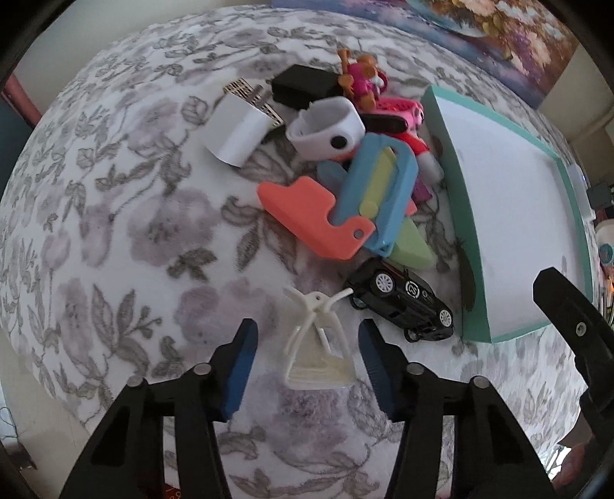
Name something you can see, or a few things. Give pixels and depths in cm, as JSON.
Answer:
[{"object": "black toy car", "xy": [403, 303], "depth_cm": 12.0}, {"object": "white charger", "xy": [238, 134], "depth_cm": 13.1}, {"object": "teal box lid", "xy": [457, 215], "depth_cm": 15.1}]

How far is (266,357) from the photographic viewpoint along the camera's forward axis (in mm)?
136

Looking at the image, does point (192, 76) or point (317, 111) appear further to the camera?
point (192, 76)

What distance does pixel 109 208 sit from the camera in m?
0.146

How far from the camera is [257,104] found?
0.156 m

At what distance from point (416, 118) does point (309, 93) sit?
0.086 meters

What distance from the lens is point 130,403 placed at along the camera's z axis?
52 mm

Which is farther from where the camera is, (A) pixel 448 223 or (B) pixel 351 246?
(A) pixel 448 223

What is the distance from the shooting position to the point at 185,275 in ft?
0.466

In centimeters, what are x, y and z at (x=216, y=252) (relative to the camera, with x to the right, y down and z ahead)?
(-5.9, -0.7, 14.6)

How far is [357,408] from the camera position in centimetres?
13.2

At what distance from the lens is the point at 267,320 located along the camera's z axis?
14.0cm

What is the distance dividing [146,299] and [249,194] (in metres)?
0.105

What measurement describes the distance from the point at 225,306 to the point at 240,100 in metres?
0.136

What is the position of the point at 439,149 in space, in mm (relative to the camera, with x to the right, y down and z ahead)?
(116, -98, 162)

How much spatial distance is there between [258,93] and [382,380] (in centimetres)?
21.7

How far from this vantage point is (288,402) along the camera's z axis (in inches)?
5.16
